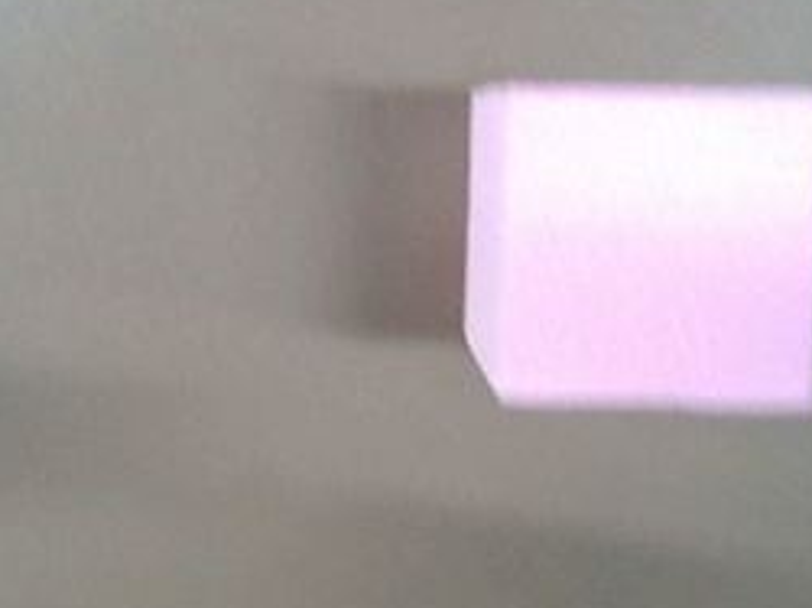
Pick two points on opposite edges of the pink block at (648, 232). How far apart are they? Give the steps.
True span ~ 6.0 cm
Opposite edges: (645, 406), (652, 88)
Span in pixels = sqrt((652 - 645)**2 + (406 - 88)**2) = 318 px
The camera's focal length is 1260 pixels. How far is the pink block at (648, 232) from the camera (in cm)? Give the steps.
Distance from the camera = focal length * true span / span in pixels = 1260 * 6.0 / 318 = 23.8 cm
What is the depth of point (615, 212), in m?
0.236
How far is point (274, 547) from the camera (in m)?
0.311
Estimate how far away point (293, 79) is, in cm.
29.9
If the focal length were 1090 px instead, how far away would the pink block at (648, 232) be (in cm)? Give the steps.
Distance from the camera = focal length * true span / span in pixels = 1090 * 6.0 / 318 = 20.6 cm
